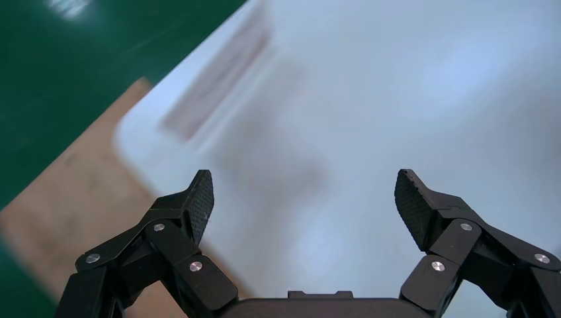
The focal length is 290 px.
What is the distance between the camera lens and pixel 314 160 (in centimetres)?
36.5

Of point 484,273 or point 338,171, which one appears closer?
point 484,273

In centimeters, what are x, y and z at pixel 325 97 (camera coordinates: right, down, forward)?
(5.9, -8.6, 37.8)

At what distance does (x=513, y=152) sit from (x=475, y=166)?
5.7 centimetres

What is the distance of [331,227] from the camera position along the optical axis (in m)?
0.353

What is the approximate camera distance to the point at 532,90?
39.1cm

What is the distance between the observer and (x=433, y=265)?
0.086 metres

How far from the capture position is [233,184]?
35.8 centimetres

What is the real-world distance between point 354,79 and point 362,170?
123 mm

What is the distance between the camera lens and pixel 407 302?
2.94 inches

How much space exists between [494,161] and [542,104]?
0.367ft

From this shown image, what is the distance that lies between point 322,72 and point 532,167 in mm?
301

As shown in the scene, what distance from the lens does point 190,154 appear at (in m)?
0.358

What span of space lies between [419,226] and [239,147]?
0.263 metres

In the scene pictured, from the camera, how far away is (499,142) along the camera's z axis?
37.5 centimetres

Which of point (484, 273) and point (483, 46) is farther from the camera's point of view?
point (483, 46)

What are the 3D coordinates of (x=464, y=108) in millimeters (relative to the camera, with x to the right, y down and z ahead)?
(244, -72, 382)

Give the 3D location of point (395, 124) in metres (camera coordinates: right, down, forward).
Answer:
(0.150, -0.050, 0.374)

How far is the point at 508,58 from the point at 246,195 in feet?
1.336

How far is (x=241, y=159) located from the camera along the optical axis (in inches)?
14.21

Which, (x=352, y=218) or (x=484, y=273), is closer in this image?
(x=484, y=273)
